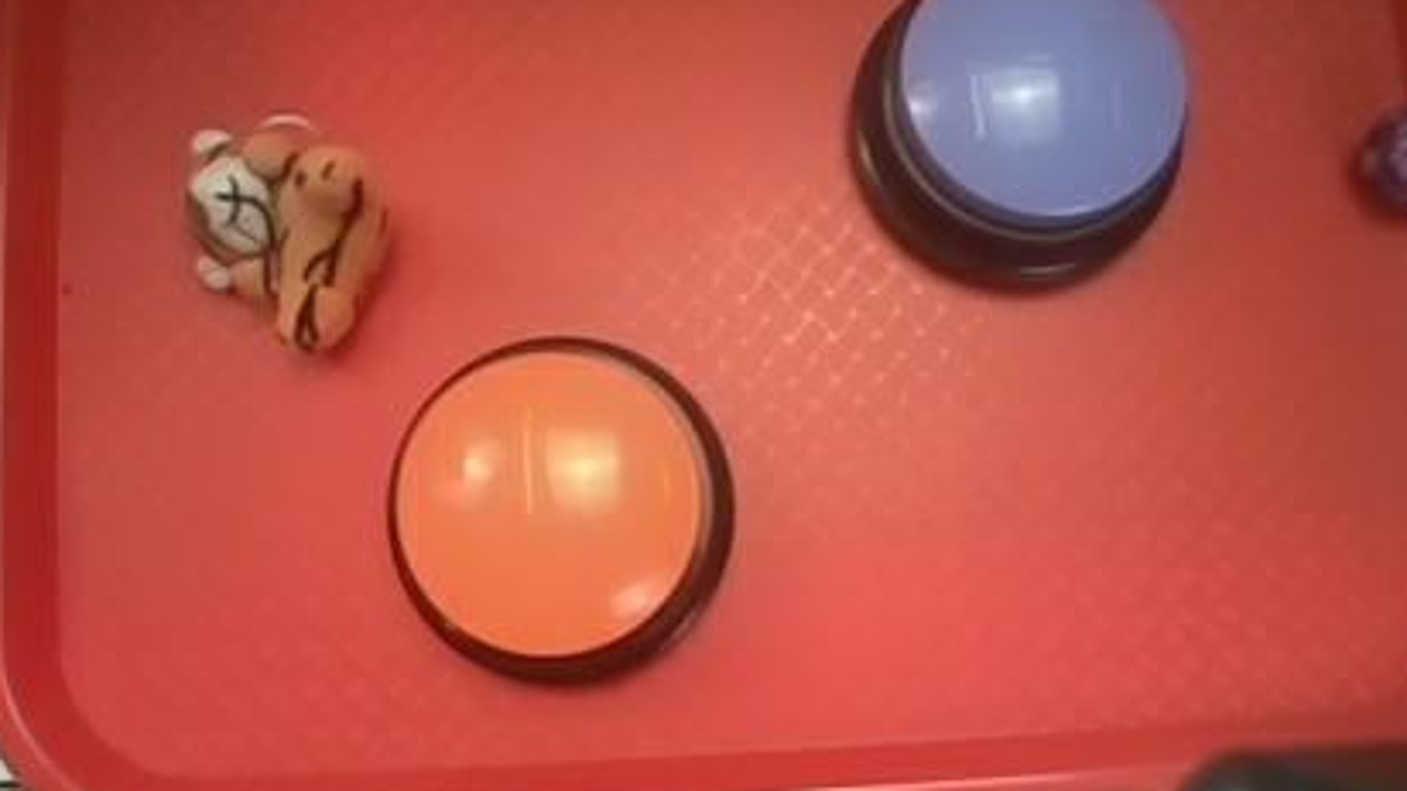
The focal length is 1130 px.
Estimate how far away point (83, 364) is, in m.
0.32
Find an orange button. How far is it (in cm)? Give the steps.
Location: (563, 487)
Endpoints: (391, 508), (727, 508)
Span in the image = 727 − 391 = 336 px
Real span ≈ 8.2 cm
Depth = focal length × real span / span in the image = 1130 × 8.2 / 336 = 27.6 cm
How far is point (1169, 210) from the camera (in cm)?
32.8
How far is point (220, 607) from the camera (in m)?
0.32
